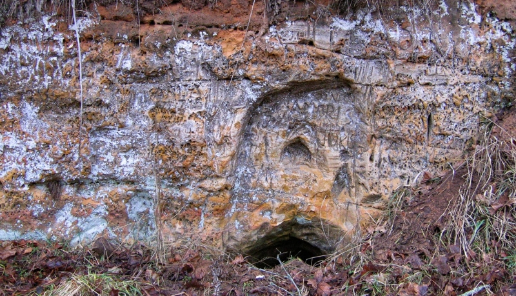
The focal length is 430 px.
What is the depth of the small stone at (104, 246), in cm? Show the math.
Endpoints: (94, 241), (111, 255)
Physical size ~ 15.1 cm
Apparent size = sqrt((111 - 94)**2 + (255 - 241)**2) = 22 px
Distance from the camera = focal length * physical size / apparent size = 430 * 15.1 / 22 = 295.1 cm
